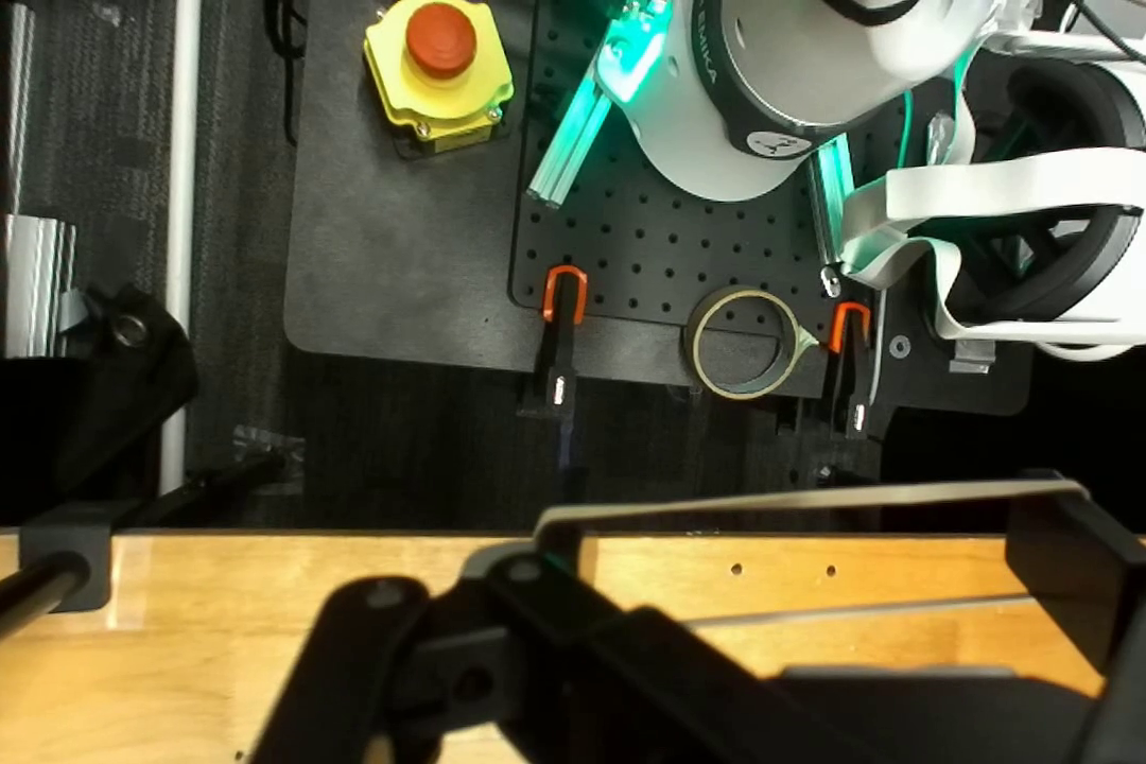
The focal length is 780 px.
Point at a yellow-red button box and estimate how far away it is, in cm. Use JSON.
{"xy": [443, 84], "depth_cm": 48.6}
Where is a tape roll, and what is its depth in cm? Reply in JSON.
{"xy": [710, 360], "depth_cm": 58.7}
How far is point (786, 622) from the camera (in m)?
0.61
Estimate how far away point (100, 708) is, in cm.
48.9
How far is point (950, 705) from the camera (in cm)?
9.1
